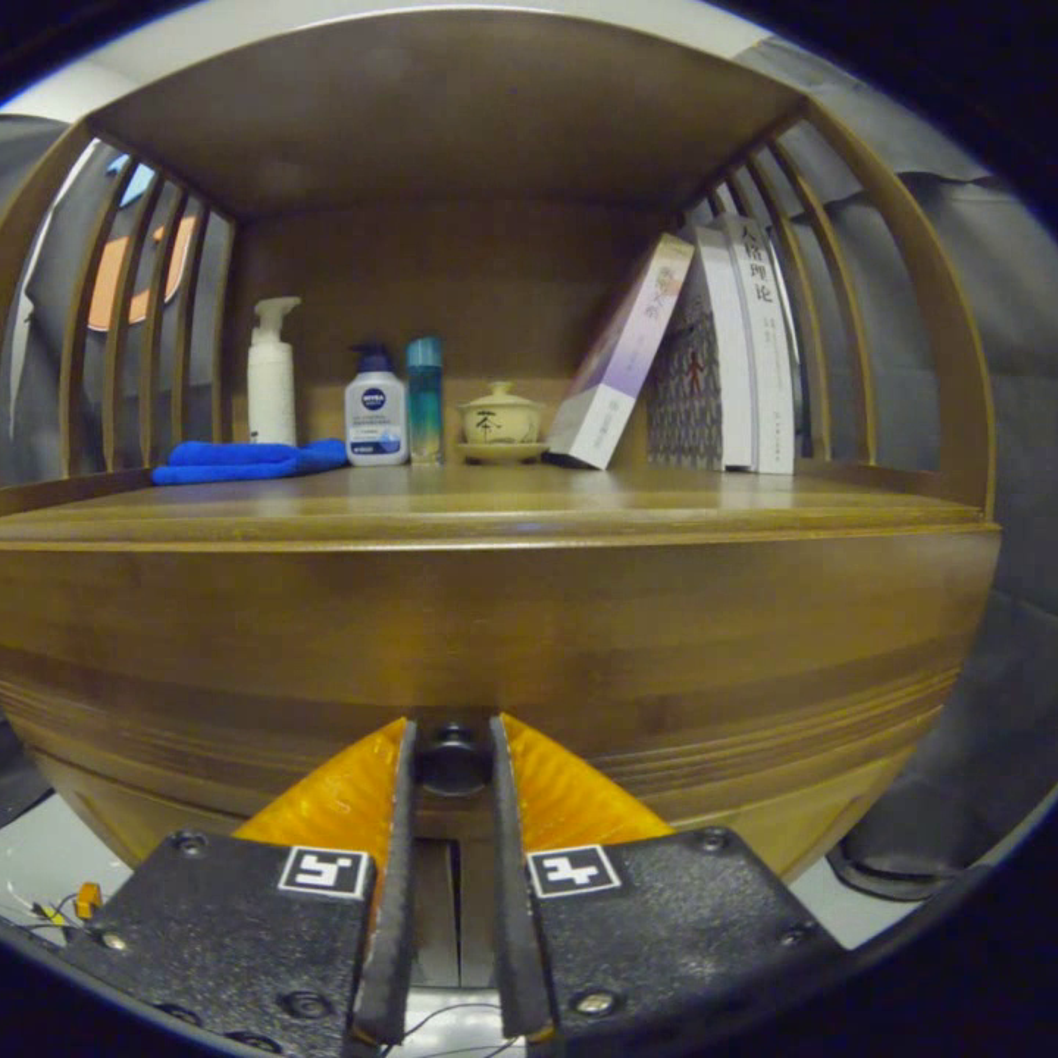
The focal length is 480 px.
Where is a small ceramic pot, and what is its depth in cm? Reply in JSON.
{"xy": [501, 416], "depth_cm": 39.3}
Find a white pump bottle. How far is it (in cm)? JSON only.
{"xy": [274, 384], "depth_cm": 39.9}
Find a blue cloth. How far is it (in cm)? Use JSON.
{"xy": [202, 460], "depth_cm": 34.2}
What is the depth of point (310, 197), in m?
0.38
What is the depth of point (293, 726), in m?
0.15
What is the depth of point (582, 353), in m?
0.44
